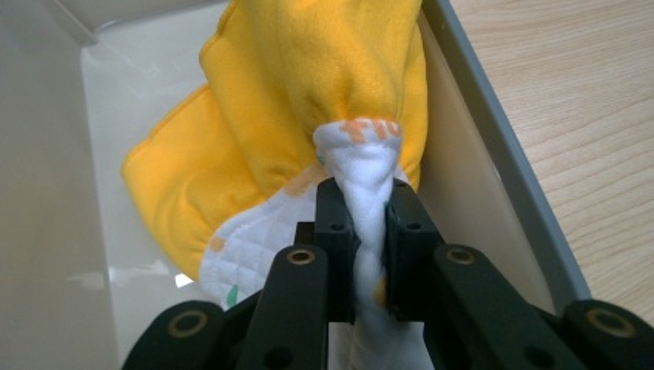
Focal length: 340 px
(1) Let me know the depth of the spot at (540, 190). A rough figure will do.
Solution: Approx. 4 inches.
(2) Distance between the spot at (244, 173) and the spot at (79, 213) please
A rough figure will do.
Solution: Approx. 4 inches.
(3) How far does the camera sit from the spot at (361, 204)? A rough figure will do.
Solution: Approx. 3 inches.
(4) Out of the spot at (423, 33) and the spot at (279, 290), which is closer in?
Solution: The spot at (279, 290).
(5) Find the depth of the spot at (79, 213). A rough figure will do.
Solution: Approx. 7 inches.
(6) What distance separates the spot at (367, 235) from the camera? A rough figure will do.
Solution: Approx. 3 inches.
